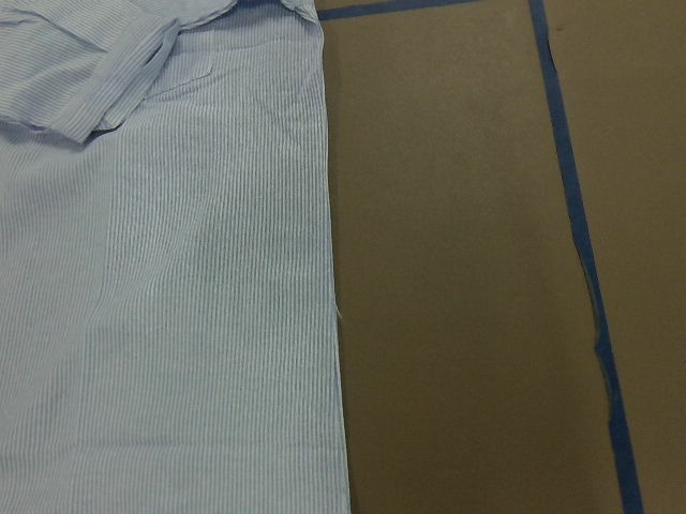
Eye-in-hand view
> Where along the depth axis is point [459, 54], counting from the camera? Tell me briefly.
Depth: 34.3 cm.
> Does point [495, 354] appear deeper in the image than point [26, 278]?
no
> Where along the depth axis is point [49, 494], counting from the camera? Tell me briefly.
Approximately 28.2 cm.
> Which is at less depth: point [654, 59] or point [345, 497]? Answer in a sentence.
Point [345, 497] is nearer the lens.
> How far is point [49, 494] away from point [345, 497]? Tell me briefly.
roughly 17.0 cm
> What's the z-distance of point [160, 379] from the camera? Answer in a sentence.
I'd say 29.7 cm.
